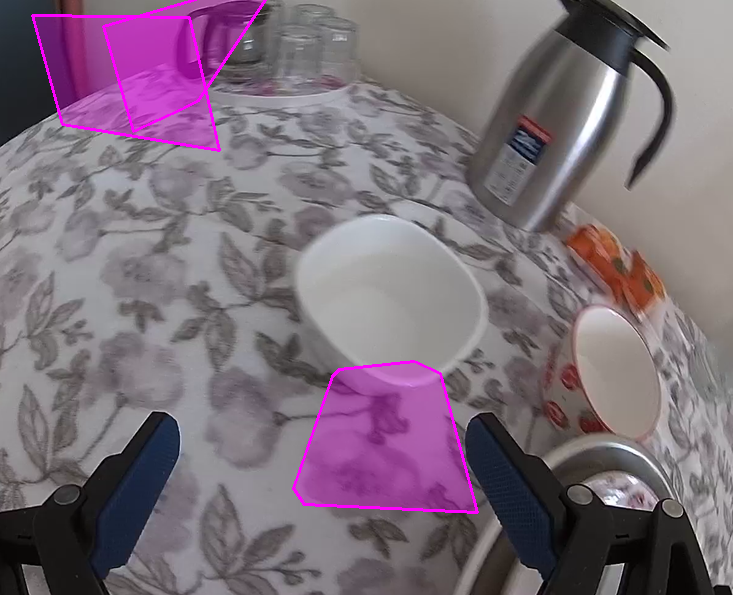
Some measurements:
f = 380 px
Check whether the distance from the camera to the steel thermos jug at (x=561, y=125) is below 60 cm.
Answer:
yes
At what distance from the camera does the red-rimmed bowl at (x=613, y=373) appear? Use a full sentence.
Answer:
The z-distance from the camera to the red-rimmed bowl at (x=613, y=373) is 28.9 cm.
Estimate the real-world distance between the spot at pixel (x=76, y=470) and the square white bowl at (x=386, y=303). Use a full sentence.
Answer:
Between the spot at pixel (x=76, y=470) and the square white bowl at (x=386, y=303), the distance is 25.0 cm.
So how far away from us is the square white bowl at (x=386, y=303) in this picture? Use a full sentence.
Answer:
The distance from the camera to the square white bowl at (x=386, y=303) is 28.7 cm.
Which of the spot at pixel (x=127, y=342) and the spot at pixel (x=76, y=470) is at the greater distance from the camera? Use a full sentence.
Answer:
Of the spot at pixel (x=127, y=342) and the spot at pixel (x=76, y=470), the one with the larger depth is the spot at pixel (x=127, y=342).
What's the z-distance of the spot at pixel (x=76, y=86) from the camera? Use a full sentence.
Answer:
The distance between the lens and the spot at pixel (x=76, y=86) is 94.7 cm.
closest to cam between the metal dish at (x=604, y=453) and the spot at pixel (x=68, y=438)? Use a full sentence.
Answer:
Looking at the metal dish at (x=604, y=453) and the spot at pixel (x=68, y=438), the camera sits closer to the spot at pixel (x=68, y=438).
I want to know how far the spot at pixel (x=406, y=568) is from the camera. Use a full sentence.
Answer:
In camera coordinates, the spot at pixel (x=406, y=568) has a depth of 18.7 cm.
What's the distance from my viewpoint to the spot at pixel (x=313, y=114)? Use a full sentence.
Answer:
The spot at pixel (x=313, y=114) is at a depth of 42.7 cm.
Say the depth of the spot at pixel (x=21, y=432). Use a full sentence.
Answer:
In this image, the depth of the spot at pixel (x=21, y=432) is roughly 15.9 cm.
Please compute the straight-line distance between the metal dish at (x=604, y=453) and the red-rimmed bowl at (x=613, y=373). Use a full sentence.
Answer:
The estimated distance from the red-rimmed bowl at (x=613, y=373) to the metal dish at (x=604, y=453) is 11.9 cm.
